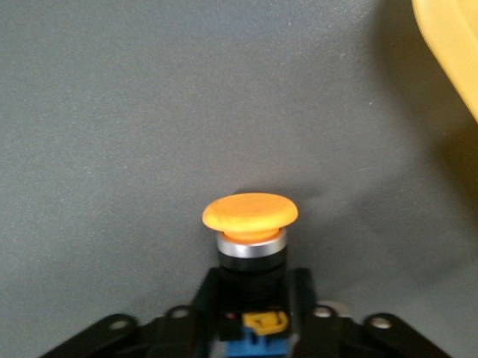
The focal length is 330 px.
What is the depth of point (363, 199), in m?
0.157
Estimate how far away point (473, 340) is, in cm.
17.3
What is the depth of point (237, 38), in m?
0.143
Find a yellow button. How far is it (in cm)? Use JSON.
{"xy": [250, 218], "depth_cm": 12.9}
